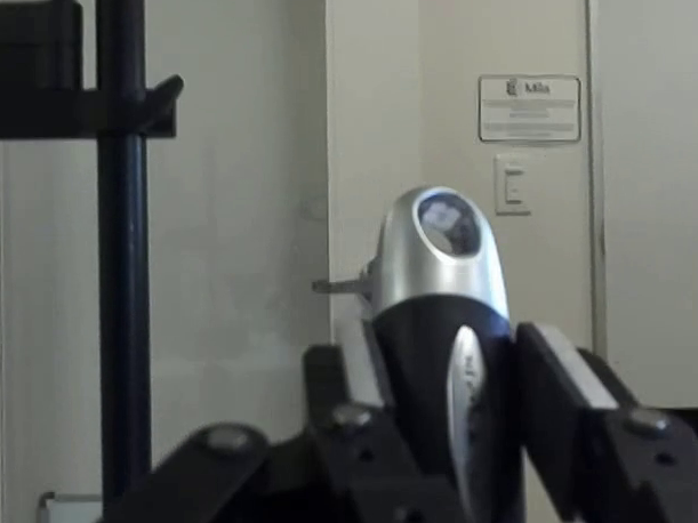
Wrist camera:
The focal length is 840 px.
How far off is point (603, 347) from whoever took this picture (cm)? 175 centimeters.
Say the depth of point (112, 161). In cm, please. 46 centimeters.
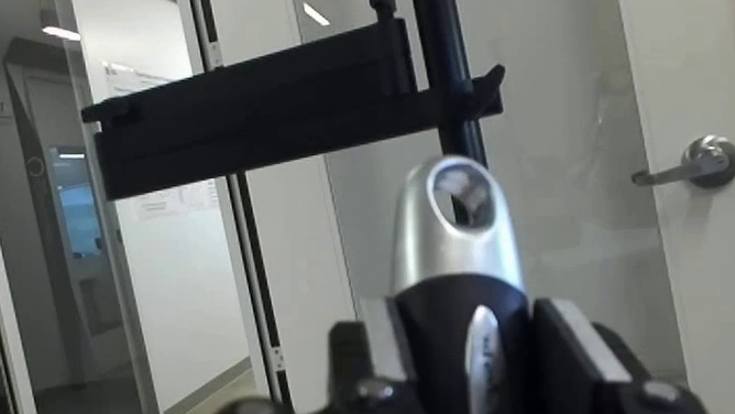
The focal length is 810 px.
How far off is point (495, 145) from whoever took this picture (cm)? 167 centimeters.
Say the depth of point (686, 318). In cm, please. 157 centimeters.
